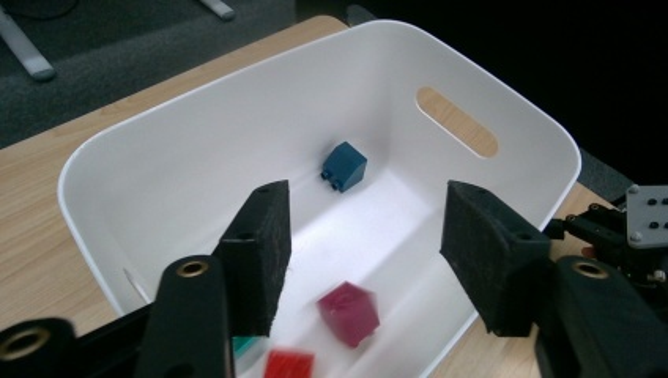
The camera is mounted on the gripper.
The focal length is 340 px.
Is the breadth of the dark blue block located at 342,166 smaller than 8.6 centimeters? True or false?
True.

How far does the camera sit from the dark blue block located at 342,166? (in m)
About 0.329 meters.

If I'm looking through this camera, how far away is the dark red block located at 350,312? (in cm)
Depth: 25.6 centimeters.

